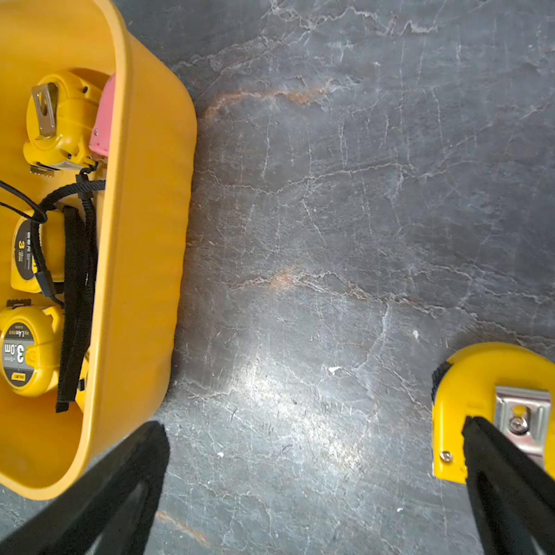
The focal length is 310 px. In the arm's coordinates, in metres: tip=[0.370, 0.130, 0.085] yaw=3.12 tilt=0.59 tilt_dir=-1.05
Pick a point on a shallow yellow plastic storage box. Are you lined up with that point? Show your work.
Shallow yellow plastic storage box: at (11, 41)
Spot straight below the gripper: (359, 374)
Offset right in the picture ≈ -0.212 m
Offset up in the picture ≈ 0.185 m
Picture right, in the arm's axes = (cos(yaw), sin(yaw)) = (cos(3.12), sin(3.12)) = (-1.000, 0.022)
Picture up, in the arm's axes = (-sin(yaw), cos(yaw)) = (-0.022, -1.000)
Move = offset right × picture right + offset up × picture up = -0.212 × (-1.000, 0.022) + 0.185 × (-0.022, -1.000) = (0.208, -0.190) m
Target = tip + move = (0.370, 0.130) + (0.208, -0.190) = (0.578, -0.060) m
Distance to move = √(0.208² + (-0.190)²) = 0.282 m
Lined up (within 0.02 m)? 0.282 ≥ 0.02, so no
